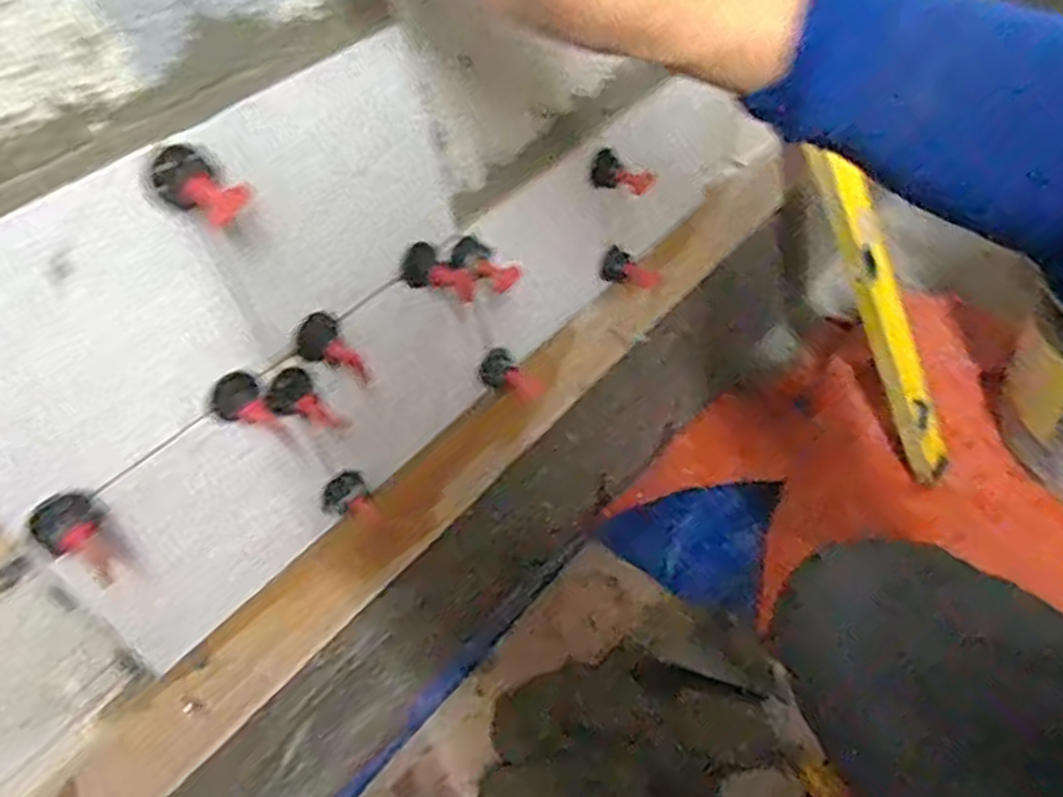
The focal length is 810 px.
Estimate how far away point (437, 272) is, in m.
0.510
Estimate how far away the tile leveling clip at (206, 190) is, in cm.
37.3
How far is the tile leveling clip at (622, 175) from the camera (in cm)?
64.4
